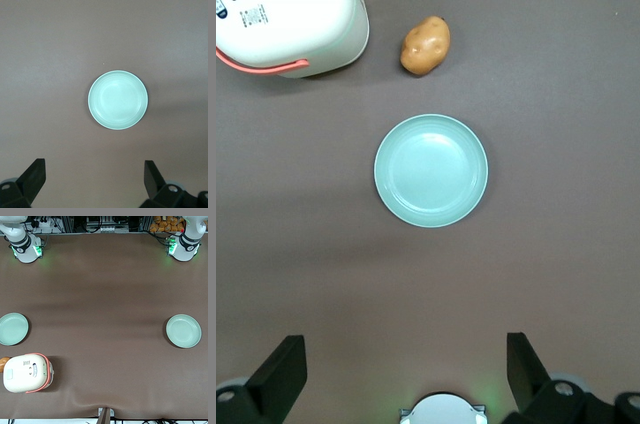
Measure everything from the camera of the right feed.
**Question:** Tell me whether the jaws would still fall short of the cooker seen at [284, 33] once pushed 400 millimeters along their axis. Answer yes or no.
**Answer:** No.

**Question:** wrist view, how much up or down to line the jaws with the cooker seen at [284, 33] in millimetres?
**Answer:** Approximately 235 millimeters up.

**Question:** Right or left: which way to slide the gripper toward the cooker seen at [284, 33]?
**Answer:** I'm going with left.

